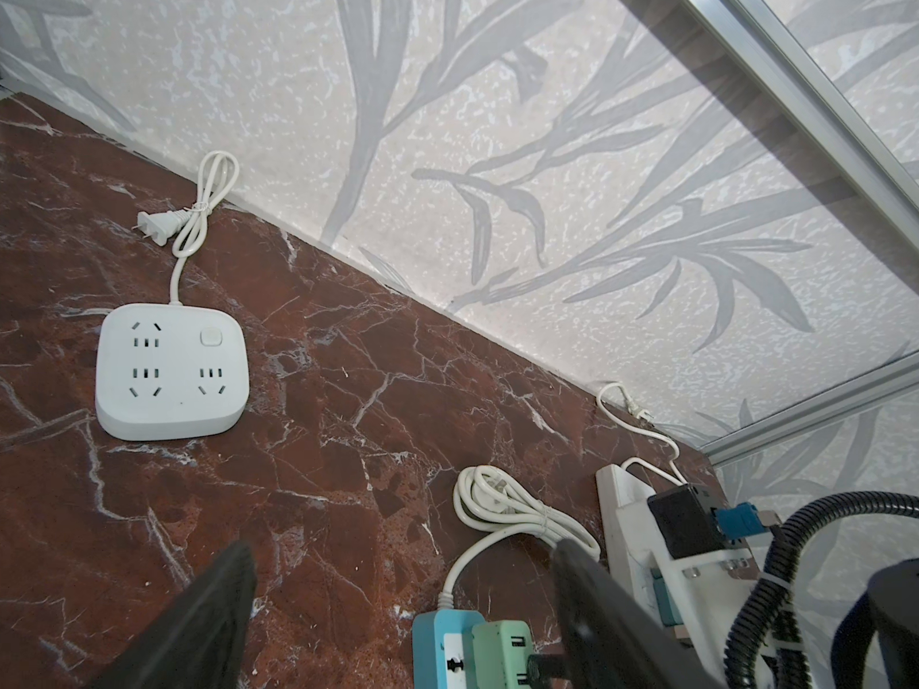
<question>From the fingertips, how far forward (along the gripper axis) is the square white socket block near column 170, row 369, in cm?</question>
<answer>Roughly 18.8 cm ahead of the tips.</answer>
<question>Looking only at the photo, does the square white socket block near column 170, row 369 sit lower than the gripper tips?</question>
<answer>No.</answer>
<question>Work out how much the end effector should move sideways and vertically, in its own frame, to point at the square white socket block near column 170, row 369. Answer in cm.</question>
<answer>Move the gripper 16.9 cm to the left and 5.7 cm down.</answer>
